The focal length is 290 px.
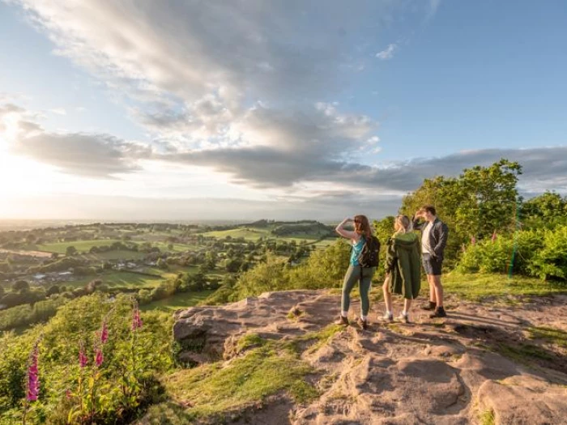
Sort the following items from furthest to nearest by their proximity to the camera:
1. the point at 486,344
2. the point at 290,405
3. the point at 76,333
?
1. the point at 76,333
2. the point at 486,344
3. the point at 290,405

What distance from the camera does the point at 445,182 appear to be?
28.8 metres

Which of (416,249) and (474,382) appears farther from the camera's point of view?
(416,249)

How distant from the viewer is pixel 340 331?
22.1ft

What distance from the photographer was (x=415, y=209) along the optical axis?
28625 mm

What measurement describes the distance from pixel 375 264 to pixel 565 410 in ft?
11.7

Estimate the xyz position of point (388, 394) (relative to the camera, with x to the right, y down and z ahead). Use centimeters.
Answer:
(160, 279, 445)

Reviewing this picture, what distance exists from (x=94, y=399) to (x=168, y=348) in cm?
448

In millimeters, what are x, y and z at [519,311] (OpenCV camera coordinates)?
(6882, 2880, 8477)

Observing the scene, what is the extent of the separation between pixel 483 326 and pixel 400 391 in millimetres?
4167

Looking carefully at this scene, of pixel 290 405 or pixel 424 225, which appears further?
pixel 424 225

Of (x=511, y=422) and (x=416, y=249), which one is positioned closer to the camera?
(x=511, y=422)

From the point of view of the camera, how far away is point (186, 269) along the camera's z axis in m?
79.4

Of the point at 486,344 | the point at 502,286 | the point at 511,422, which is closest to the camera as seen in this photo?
the point at 511,422

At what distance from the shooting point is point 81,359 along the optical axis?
4.59 m

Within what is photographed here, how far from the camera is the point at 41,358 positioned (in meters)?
14.3

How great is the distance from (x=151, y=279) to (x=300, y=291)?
66294 mm

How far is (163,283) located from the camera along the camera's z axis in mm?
62062

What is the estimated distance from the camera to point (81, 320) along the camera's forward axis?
91.2 ft

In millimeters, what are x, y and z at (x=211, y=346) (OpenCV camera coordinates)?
(-2008, 3724, 8055)

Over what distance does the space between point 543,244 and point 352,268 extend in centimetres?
1054

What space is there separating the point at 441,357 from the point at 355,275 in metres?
2.22

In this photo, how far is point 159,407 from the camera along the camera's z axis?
467 cm
